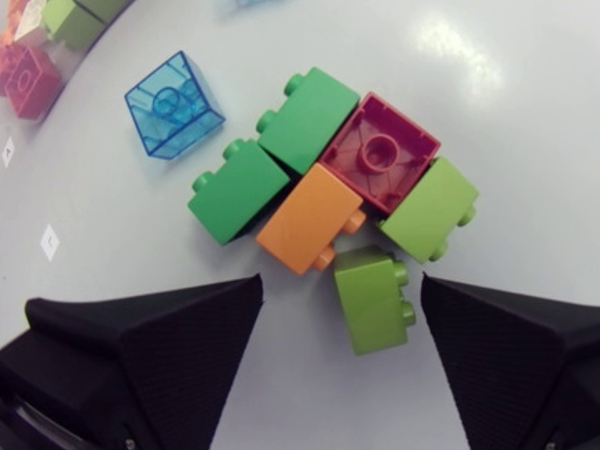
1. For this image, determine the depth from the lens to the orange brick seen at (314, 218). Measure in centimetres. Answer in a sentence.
Seen from the camera, the orange brick seen at (314, 218) lies at a depth of 9.6 centimetres.
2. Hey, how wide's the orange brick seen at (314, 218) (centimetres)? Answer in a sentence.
Measured across, the orange brick seen at (314, 218) comes to 1.9 centimetres.
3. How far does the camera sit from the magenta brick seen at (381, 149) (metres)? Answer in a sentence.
The magenta brick seen at (381, 149) sits 0.110 metres from the camera.
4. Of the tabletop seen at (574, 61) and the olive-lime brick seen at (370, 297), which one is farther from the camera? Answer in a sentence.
In terms of distance to the camera, between the olive-lime brick seen at (370, 297) and the tabletop seen at (574, 61) the larger belongs to the tabletop.
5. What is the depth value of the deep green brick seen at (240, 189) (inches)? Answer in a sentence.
Relative to the camera, the deep green brick seen at (240, 189) sits at a depth of 3.8 inches.
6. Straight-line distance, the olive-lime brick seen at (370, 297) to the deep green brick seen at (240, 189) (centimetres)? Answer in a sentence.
The vector from the olive-lime brick seen at (370, 297) to the deep green brick seen at (240, 189) has a length of 5.5 centimetres.
